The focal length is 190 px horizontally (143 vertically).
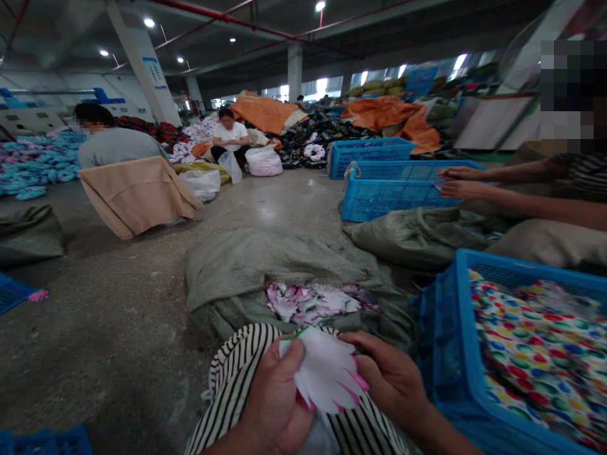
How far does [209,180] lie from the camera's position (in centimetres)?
163.9

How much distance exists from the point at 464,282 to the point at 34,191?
3844 millimetres

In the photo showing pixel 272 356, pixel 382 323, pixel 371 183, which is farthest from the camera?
pixel 371 183

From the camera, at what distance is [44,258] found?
2.815 feet

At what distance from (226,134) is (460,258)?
97.28 inches

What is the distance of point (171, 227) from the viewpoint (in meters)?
1.27

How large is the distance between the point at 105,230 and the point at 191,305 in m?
1.35

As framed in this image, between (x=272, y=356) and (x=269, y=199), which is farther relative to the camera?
(x=269, y=199)

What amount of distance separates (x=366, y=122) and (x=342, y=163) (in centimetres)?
132.7

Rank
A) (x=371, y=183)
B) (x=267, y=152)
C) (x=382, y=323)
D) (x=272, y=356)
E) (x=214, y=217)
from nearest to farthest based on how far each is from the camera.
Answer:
(x=272, y=356) < (x=382, y=323) < (x=371, y=183) < (x=214, y=217) < (x=267, y=152)

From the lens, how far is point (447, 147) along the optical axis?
9.693ft

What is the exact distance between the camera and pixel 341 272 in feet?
2.66

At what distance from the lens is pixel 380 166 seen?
5.300ft

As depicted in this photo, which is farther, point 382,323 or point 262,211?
point 262,211

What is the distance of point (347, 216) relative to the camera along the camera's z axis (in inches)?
59.63

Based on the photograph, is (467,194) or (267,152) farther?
(267,152)

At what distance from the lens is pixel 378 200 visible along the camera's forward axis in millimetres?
1404

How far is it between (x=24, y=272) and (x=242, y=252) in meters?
1.43

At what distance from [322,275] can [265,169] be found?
74.42 inches

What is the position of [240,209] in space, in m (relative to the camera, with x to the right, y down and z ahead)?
(-0.561, -0.207, 1.626)

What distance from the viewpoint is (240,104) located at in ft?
8.97

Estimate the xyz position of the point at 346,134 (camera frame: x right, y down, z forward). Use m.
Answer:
(0.567, -1.727, 2.878)

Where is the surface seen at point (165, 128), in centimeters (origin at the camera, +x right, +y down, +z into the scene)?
(-270.2, -261.7, 317.9)
